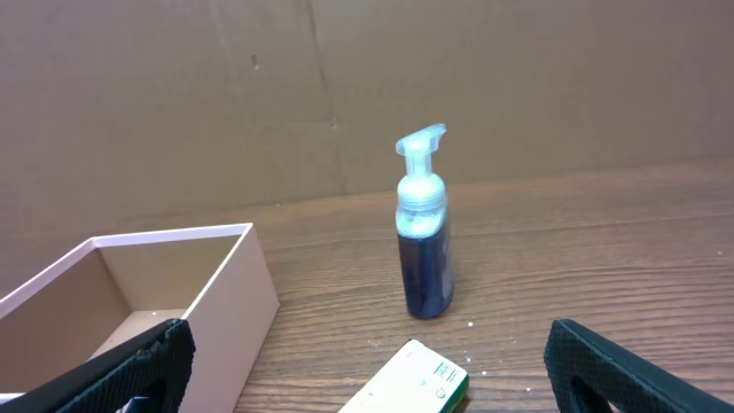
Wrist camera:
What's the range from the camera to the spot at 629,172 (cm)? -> approximately 56.4 cm
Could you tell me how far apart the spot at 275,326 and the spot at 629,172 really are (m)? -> approximately 0.557 m
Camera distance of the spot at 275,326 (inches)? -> approximately 14.9 in
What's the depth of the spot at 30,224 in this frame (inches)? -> approximately 29.1 in
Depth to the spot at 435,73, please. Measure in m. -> approximately 0.548 m
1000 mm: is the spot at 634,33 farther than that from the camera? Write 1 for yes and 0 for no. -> 0
